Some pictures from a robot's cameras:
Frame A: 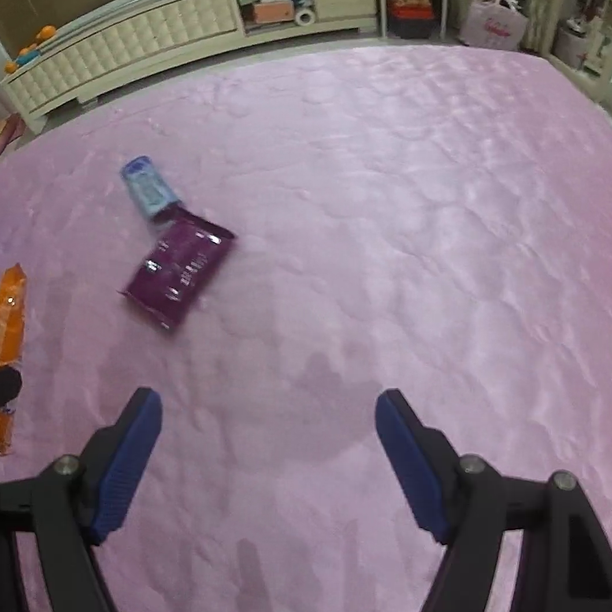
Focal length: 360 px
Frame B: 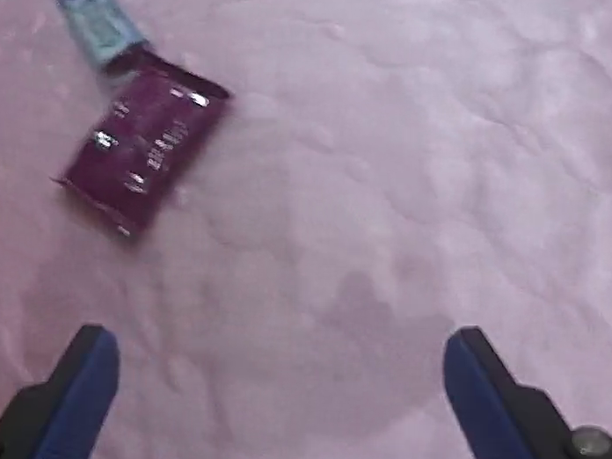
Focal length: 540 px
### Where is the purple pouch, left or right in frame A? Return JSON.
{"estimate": "left"}

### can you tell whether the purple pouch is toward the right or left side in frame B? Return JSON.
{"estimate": "left"}

